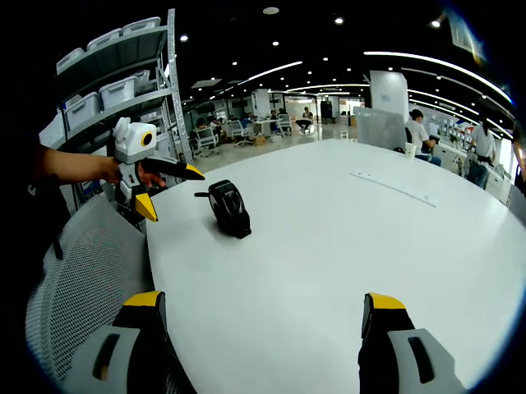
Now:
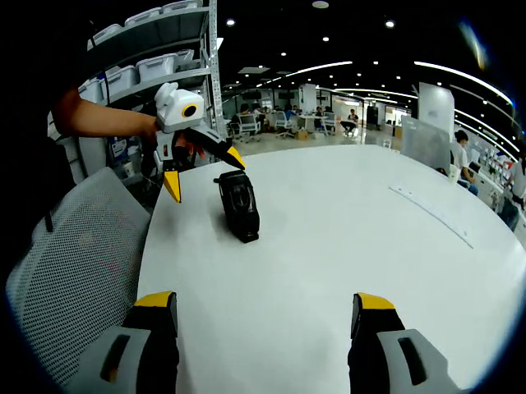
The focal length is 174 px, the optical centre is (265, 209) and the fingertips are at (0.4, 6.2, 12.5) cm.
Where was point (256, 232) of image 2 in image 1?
[249, 227]
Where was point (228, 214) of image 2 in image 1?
[220, 219]
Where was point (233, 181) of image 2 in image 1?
[223, 189]
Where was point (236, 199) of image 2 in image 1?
[229, 203]
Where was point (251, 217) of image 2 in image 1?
[242, 216]
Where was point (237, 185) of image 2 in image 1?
[227, 191]
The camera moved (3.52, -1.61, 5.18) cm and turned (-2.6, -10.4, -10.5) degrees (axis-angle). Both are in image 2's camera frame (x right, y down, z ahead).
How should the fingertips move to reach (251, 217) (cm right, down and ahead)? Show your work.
Match in image 1: (242, 216)
Lens distortion: small
Corrected for the turn = (242, 216) rotated by (2.6, 10.4, 10.5) degrees = (273, 207)
Disparity in x = 273 - 251 = 22 px
Pixels from centre = 273 - 265 = 8 px
Depth = (focal length * move right - pixels from centre * move ahead) / disparity = (174 * 3.52 - 8 * 5.18) / 22 = (612.48 - 41.44) / 22 = 571.04 / 22 = 26.0 cm
Right of the camera = (x - centre x) * depth / focal length = (251 - 265) * 26.0 / 174 = -2.1 cm
Down from the camera = (y - centre y) * depth / focal length = (217 - 209) * 26.0 / 174 = 1.2 cm
From the fingertips = (right, down, depth) - fingertips = (-2.1, 1.2, 26.0) - (0.4, 6.2, 12.5) = (-2.5, -5.0, 13.5) cm
Between the fingers? no
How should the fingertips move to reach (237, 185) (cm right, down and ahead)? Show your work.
Match in image 1: (227, 191)
Lens distortion: small
Corrected for the turn = (227, 191) rotated by (2.6, 10.4, 10.5) degrees = (263, 180)
Disparity in x = 263 - 237 = 26 px
Pixels from centre = 263 - 265 = -2 px
Depth = (focal length * move right - pixels from centre * move ahead) / disparity = (174 * 3.52 - (-2) * 5.18) / 26 = (612.48 - (-10.36)) / 26 = 622.84 / 26 = 24.0 cm
Right of the camera = (x - centre x) * depth / focal length = (237 - 265) * 24.0 / 174 = -3.9 cm
Down from the camera = (y - centre y) * depth / focal length = (185 - 209) * 24.0 / 174 = -3.3 cm
From the fingertips = (right, down, depth) - fingertips = (-3.9, -3.3, 24.0) - (0.4, 6.2, 12.5) = (-4.3, -9.5, 11.5) cm
Between the fingers? no
